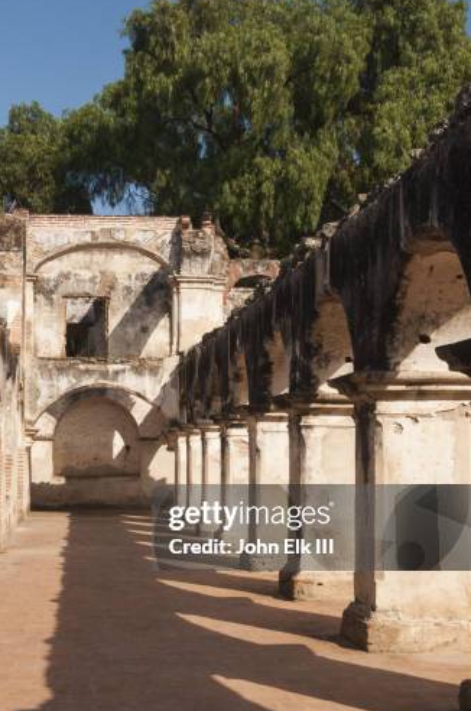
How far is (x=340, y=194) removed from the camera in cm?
3483

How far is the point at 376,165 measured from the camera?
3269 cm

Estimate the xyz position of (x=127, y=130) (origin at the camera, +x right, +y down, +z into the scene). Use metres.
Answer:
(-3.47, -7.24, 35.38)

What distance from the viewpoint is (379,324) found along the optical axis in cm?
835

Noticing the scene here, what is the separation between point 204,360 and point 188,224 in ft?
25.0

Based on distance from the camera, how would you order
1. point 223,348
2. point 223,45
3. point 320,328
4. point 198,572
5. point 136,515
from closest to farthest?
1. point 320,328
2. point 198,572
3. point 223,348
4. point 136,515
5. point 223,45

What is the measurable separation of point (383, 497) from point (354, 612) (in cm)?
93

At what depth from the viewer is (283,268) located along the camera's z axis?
40.5 ft

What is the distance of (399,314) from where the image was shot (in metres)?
8.25

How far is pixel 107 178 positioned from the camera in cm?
3844

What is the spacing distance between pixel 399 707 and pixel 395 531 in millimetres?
2203

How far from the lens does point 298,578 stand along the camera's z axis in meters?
11.1

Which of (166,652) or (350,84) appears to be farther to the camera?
(350,84)

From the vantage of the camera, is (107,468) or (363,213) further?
(107,468)

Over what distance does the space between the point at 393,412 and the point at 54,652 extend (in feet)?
10.3

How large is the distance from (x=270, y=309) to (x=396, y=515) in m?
5.31

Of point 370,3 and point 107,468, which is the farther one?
point 370,3

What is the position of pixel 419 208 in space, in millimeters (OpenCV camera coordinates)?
(1208, -961, 7212)

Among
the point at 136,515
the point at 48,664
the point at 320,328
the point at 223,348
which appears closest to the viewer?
the point at 48,664

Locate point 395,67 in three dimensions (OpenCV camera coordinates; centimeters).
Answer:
(506, -913, 3494)

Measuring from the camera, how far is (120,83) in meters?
35.6

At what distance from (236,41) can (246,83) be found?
1378 mm

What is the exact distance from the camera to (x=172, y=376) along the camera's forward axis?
2682 centimetres
